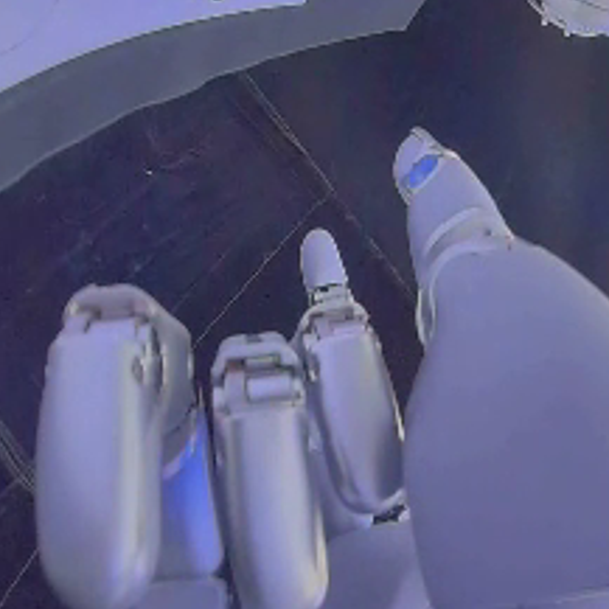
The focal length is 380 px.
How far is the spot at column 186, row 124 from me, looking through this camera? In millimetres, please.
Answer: 930 mm
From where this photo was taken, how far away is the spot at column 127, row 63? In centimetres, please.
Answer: 27.1 cm
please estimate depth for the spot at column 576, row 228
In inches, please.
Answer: 37.4 in
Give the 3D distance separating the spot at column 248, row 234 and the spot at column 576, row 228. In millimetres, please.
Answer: 970 mm
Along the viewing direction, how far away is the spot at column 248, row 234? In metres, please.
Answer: 0.946 m
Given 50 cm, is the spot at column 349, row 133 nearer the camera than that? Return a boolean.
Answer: false
